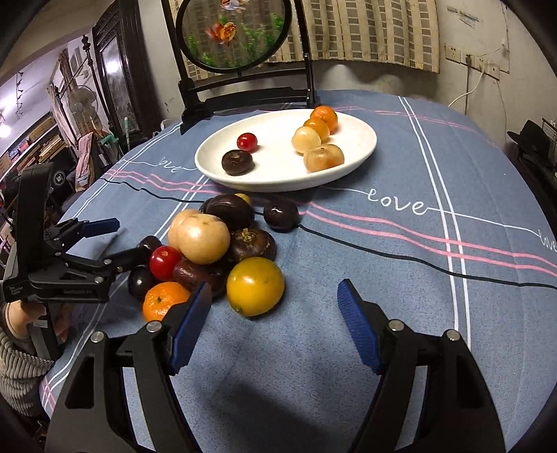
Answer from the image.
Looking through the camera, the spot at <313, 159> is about 8.2 in away.
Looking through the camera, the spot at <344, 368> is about 4.1 in away.
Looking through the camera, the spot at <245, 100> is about 18.3 in away.
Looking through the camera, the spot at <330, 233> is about 7.2 in away.
